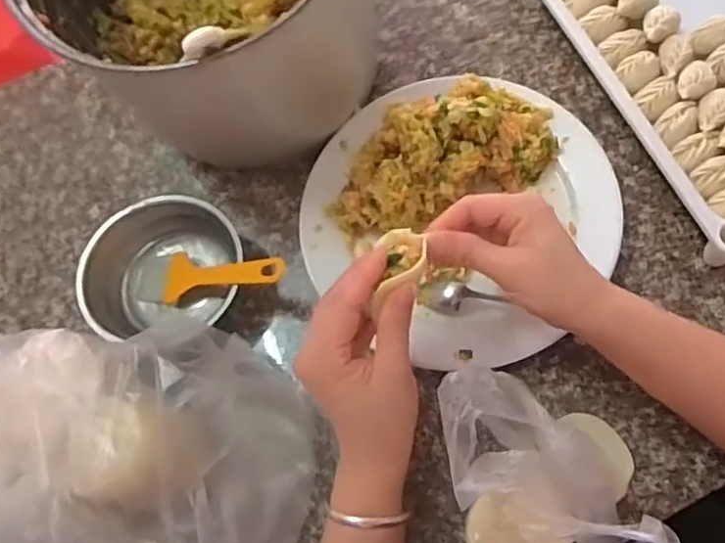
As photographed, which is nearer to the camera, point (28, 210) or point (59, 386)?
point (59, 386)

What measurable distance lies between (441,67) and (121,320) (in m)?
0.34

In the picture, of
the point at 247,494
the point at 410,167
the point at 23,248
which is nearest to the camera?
the point at 247,494

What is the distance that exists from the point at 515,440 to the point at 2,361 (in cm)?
32.9

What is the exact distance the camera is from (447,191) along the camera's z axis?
1.521ft

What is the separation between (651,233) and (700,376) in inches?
5.80

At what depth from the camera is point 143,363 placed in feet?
1.40

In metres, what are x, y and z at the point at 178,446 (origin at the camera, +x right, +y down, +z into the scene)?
(-0.114, 0.115, 0.422)

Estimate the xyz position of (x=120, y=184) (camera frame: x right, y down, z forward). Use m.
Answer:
(-0.198, -0.073, 0.583)

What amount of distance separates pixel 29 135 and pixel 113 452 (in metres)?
0.34

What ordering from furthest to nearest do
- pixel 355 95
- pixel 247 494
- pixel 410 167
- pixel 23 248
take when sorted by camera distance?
pixel 23 248 > pixel 355 95 > pixel 410 167 > pixel 247 494

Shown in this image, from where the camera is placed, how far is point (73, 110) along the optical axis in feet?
2.03

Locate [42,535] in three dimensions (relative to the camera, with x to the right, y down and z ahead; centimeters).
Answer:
(-17.6, 15.2, 38.4)

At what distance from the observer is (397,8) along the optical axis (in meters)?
0.58

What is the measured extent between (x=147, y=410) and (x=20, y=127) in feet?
1.09

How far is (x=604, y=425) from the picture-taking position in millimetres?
417

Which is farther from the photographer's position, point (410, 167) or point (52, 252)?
point (52, 252)

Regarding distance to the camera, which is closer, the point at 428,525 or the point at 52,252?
the point at 428,525

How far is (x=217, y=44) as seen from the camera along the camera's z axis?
1.307ft

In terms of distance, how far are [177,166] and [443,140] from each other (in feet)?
0.80

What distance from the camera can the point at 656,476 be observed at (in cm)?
39.7

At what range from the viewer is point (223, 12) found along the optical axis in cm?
55.3

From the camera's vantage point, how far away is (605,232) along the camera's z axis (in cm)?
44.7
